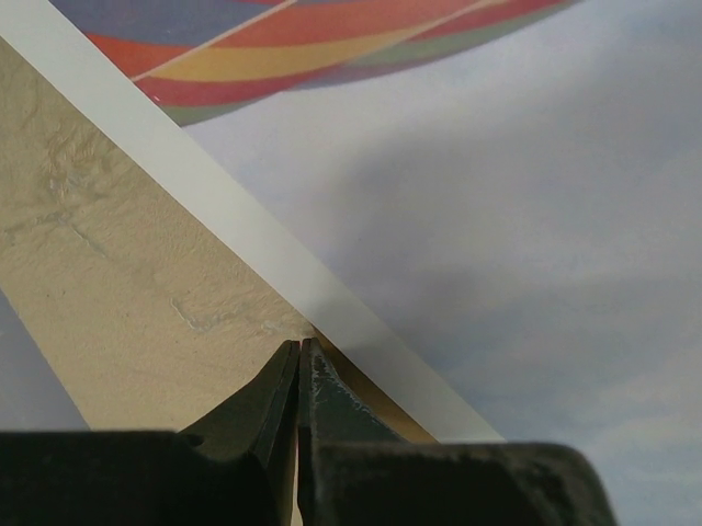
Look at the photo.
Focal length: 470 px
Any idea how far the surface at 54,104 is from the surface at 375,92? ~4.4 inches
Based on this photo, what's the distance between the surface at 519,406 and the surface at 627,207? Best guess: 2.5 inches.
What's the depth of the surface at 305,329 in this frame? Roughly 6.1 inches.
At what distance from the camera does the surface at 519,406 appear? 5.5 inches, roughly.
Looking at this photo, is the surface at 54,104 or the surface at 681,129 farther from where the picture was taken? Farther: the surface at 54,104
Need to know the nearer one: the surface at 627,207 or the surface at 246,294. The surface at 627,207 is the nearer one.
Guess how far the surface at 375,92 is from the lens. Somewhere near 4.4 inches.
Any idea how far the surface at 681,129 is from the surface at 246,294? It's about 5.0 inches.
